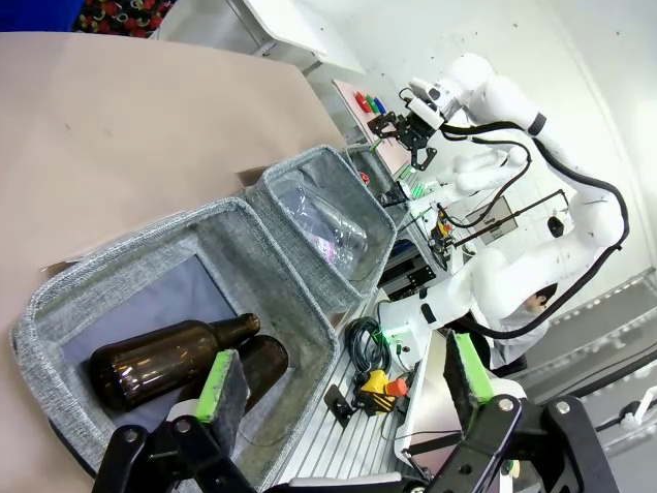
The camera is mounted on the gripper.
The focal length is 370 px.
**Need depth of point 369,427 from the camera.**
approximately 78.9cm

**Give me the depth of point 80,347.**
approximately 25.4cm

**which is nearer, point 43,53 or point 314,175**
point 43,53

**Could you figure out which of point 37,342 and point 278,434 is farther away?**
point 278,434

